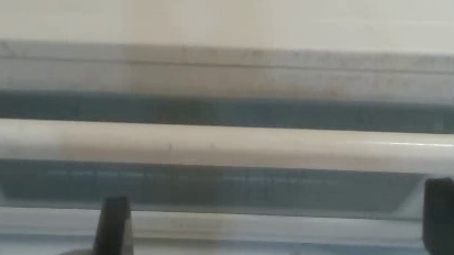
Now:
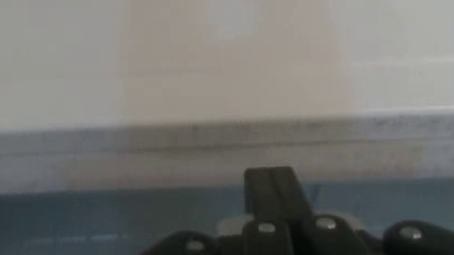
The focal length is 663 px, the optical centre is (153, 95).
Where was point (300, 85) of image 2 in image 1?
[249, 29]
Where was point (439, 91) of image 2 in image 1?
[332, 38]
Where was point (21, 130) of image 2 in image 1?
[78, 42]
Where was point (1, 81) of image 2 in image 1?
[66, 13]
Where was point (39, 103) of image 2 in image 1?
[89, 27]
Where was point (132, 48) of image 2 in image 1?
[148, 0]
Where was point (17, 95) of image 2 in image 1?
[76, 21]
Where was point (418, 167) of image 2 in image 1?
[321, 90]
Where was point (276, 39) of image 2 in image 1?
[238, 1]
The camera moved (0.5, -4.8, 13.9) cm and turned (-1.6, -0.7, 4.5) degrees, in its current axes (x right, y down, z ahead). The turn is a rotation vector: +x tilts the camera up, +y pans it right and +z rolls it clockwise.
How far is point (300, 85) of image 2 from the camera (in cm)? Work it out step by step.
In image 1: (249, 29)
Lens distortion: small
Corrected for the turn = (249, 29) rotated by (1.6, 0.7, -4.5) degrees = (251, 2)
Disparity in y = 2 - 85 = -83 px
Pixels from centre = 2 - 95 = -93 px
Depth = (focal length × move down - pixels from centre × move ahead) / disparity = (663 × (-4.8) - (-93) × 13.9) / (-83) = (-3182.4 - (-1292.7)) / (-83) = -1889.7 / (-83) = 22.8 cm
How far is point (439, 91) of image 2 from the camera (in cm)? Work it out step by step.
In image 1: (332, 38)
Lens distortion: small
Corrected for the turn = (332, 38) rotated by (1.6, 0.7, -4.5) degrees = (335, 5)
Disparity in x = 335 - 439 = -104 px
Pixels from centre = 335 - 153 = 182 px
Depth = (focal length × move right - pixels from centre × move ahead) / disparity = (663 × 0.5 - 182 × 13.9) / (-104) = (331.5 - 2529.8) / (-104) = -2198.3 / (-104) = 21.1 cm
